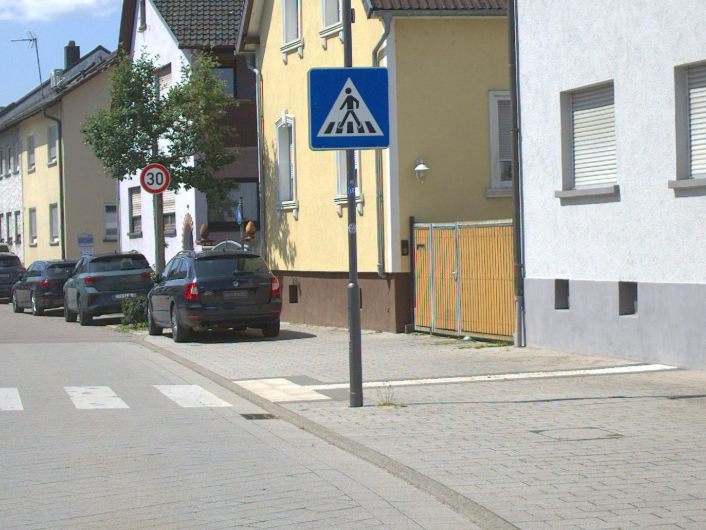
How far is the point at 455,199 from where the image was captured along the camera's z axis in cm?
2860

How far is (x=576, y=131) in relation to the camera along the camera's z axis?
22.6m

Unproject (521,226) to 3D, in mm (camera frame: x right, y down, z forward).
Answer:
(2749, -628, 28826)

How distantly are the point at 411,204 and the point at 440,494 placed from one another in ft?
58.7

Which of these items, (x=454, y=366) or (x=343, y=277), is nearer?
(x=454, y=366)

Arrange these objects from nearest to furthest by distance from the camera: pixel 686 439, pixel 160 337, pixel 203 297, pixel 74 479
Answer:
pixel 74 479
pixel 686 439
pixel 203 297
pixel 160 337

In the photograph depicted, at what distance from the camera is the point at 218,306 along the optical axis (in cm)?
2827

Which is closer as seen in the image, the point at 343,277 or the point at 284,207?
the point at 343,277

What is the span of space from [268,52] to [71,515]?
26.4 metres

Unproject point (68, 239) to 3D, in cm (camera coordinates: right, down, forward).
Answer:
(-1006, -90, 6214)

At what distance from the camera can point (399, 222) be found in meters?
28.7

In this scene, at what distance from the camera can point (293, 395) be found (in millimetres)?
18094

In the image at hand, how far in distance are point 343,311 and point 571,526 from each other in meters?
22.5

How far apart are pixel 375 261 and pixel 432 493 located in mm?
19173

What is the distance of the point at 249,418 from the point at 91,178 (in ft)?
145

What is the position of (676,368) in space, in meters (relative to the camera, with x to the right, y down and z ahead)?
(3.57, 1.13, 19.49)

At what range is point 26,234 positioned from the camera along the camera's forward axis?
72.4 meters

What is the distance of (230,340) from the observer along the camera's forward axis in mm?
28675

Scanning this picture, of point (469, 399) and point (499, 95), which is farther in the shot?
point (499, 95)

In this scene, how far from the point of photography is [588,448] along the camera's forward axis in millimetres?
12632

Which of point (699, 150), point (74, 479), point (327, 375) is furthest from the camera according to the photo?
point (327, 375)

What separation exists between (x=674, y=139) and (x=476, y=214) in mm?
9170

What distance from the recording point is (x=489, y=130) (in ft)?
94.2
